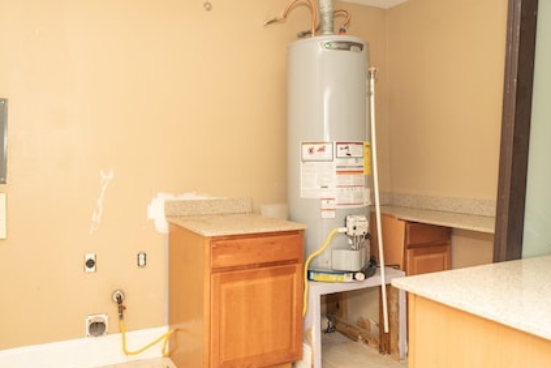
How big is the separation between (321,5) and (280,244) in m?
1.48

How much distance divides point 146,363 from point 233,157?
1349 millimetres

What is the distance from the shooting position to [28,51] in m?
2.21

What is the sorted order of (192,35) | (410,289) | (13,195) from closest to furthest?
1. (410,289)
2. (13,195)
3. (192,35)

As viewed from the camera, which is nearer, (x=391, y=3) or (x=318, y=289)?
(x=318, y=289)

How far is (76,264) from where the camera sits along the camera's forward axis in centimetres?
237

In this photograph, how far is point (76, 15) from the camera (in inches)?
91.2

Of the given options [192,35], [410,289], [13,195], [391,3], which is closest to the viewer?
[410,289]

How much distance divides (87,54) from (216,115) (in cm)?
86

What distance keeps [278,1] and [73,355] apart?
8.44 ft

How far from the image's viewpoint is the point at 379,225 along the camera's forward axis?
2.59 metres

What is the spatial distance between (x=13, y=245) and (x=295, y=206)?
1582 millimetres

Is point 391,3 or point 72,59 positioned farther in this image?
point 391,3

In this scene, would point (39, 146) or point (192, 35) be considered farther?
point (192, 35)

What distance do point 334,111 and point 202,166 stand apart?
0.89 m

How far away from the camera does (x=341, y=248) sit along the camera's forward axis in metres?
2.50

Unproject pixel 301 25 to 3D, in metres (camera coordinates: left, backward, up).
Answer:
(-0.18, -3.06, 1.13)

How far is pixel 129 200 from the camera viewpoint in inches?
98.5

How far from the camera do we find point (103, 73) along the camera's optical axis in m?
2.41

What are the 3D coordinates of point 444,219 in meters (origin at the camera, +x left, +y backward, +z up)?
(-0.99, -2.68, -0.21)

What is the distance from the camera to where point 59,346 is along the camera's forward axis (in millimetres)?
2328

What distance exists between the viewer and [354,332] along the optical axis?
2.98m

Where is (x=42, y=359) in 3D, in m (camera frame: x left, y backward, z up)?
(1.27, -2.28, -0.95)
